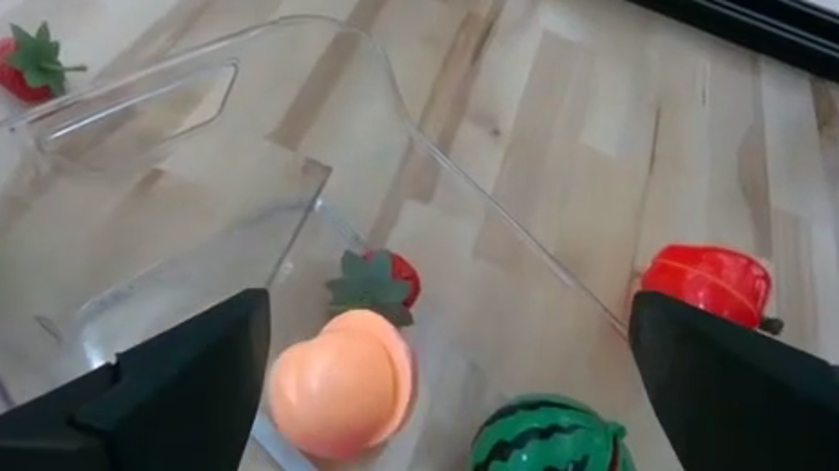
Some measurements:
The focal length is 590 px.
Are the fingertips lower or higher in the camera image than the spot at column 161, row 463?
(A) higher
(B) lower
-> A
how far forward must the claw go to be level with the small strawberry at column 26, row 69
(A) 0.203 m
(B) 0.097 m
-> A
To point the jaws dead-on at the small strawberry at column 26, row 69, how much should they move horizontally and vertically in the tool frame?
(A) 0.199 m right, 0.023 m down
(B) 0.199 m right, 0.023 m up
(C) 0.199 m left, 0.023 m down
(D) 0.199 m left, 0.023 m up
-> D
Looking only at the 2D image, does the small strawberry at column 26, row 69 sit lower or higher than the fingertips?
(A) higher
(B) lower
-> A
